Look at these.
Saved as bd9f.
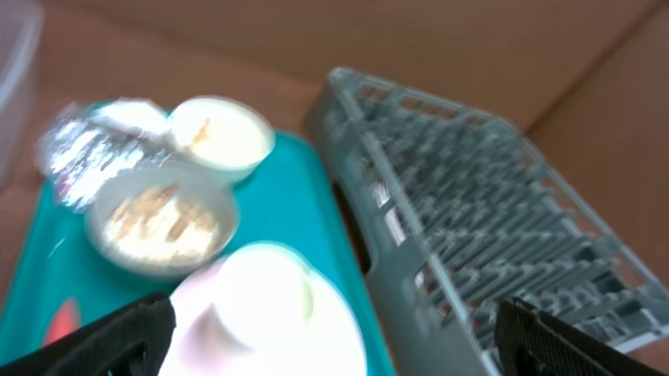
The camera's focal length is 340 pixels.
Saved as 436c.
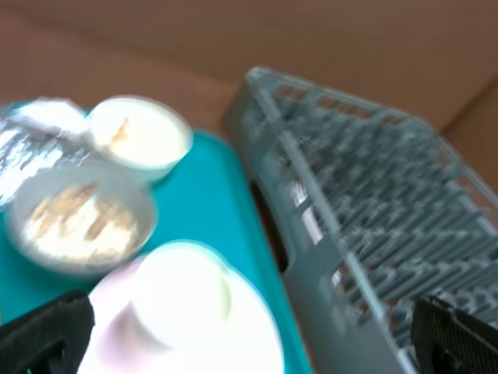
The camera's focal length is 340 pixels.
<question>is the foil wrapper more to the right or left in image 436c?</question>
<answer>left</answer>
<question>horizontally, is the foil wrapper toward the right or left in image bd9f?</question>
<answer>left</answer>
